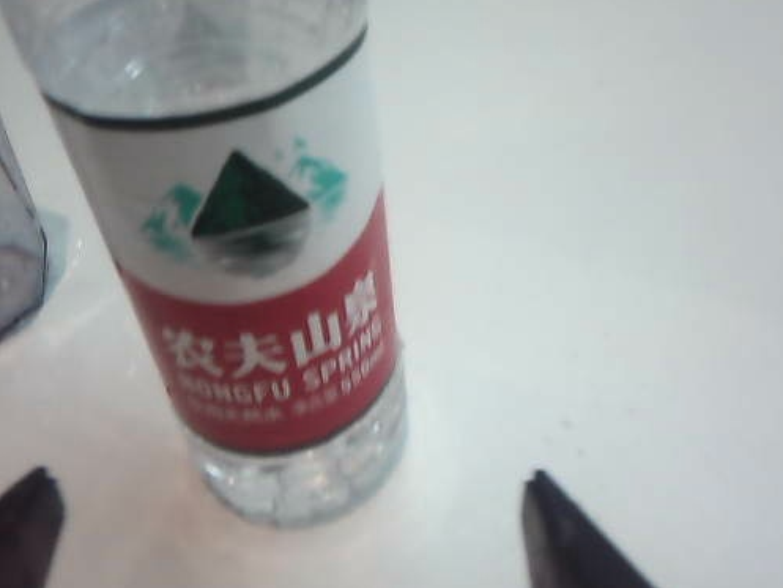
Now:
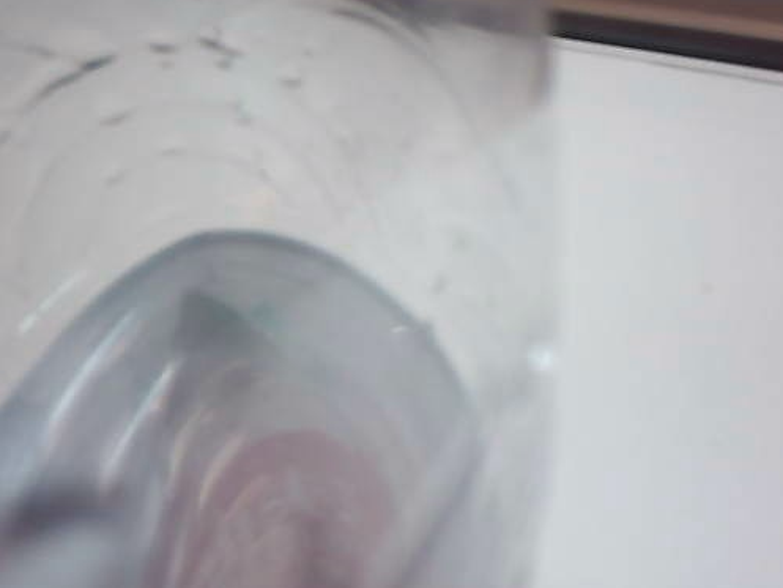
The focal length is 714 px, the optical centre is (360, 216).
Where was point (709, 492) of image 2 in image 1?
[579, 198]
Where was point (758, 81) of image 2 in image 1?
out of view
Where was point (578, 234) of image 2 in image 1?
[513, 59]
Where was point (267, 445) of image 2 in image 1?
hidden
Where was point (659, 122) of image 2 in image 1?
out of view
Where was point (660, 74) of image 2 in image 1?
out of view
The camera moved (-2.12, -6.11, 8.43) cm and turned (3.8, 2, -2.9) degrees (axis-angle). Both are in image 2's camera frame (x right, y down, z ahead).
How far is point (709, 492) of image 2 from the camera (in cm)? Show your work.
Same point in image 1: (579, 198)
Lens distortion: small
With the camera's turn undone = (579, 198) rotated by (-3.8, -2, 2.9) degrees = (552, 256)
Disparity in y = 256 - 492 = -236 px
Pixels from centre = 256 - 216 = 40 px
Depth = (focal length * move down - pixels from centre * move ahead) / disparity = (714 * (-6.11) - 40 * 8.43) / (-236) = (-4362.54 - 337.2) / (-236) = -4699.74 / (-236) = 19.9 cm
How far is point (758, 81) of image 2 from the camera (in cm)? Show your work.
Same point in image 1: out of view, so can't triangulate
Estimated depth ≈ 41.3 cm
